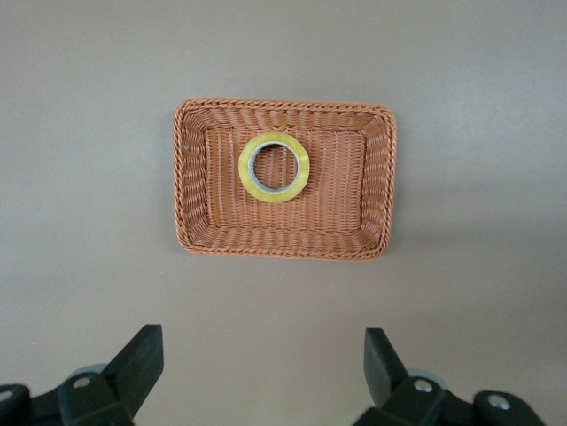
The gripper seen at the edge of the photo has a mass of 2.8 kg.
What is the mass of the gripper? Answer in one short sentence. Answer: The gripper has a mass of 2.8 kg.
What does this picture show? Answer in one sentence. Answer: A yellow ring that looks like a roll of tape lies in a brown woven basket on a plain grey surface, with two dark gripper jaws at the bottom edge.
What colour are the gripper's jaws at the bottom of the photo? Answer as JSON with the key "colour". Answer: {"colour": "black"}
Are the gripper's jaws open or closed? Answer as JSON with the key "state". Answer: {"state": "open"}
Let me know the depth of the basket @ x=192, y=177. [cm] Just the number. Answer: 57.1
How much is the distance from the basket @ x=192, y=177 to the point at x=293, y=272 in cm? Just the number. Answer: 24.3
